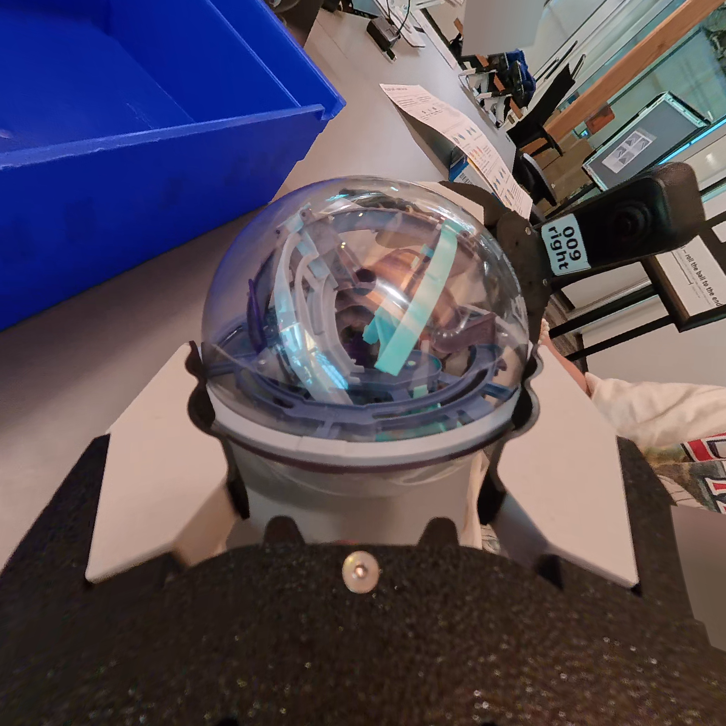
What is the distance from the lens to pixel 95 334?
0.163 m

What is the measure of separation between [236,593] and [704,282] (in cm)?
87.4

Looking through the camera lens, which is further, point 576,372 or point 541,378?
point 576,372

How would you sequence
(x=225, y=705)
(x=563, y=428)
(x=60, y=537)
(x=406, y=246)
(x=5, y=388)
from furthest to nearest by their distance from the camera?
(x=5, y=388) > (x=406, y=246) > (x=563, y=428) > (x=60, y=537) > (x=225, y=705)

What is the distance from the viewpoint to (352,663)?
4.1 cm

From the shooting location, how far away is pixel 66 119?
7.70 inches

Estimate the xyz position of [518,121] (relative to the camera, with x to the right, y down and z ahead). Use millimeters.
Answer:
(1299, -2012, 2542)

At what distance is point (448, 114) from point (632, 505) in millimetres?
923

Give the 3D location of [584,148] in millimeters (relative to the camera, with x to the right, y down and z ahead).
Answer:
(3030, -2942, 4169)

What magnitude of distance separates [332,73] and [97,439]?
624mm

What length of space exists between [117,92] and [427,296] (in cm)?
29.6

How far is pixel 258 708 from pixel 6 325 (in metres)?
0.190

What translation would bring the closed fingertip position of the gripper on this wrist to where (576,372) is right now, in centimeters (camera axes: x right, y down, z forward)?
(26.5, 2.6, 22.6)

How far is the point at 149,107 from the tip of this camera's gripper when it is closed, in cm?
26.5

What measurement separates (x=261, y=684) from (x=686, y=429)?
42.7 centimetres

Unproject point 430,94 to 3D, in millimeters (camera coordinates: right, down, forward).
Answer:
(176, -699, 793)

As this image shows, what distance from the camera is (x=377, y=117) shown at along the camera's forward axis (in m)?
0.525

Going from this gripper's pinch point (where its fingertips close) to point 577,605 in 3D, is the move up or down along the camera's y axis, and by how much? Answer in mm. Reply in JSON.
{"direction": "down", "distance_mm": 54}

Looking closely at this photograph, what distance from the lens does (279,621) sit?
0.045 meters

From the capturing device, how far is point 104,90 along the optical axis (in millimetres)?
221

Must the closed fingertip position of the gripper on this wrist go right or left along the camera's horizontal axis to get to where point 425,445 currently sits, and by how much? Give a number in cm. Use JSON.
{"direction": "right", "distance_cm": 2.0}

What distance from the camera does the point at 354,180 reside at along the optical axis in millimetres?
132

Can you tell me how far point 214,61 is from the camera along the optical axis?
0.750ft

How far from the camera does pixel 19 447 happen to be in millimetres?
131

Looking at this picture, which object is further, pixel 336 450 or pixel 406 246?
pixel 406 246

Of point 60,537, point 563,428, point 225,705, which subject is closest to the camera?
point 225,705

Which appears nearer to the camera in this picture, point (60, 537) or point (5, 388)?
point (60, 537)
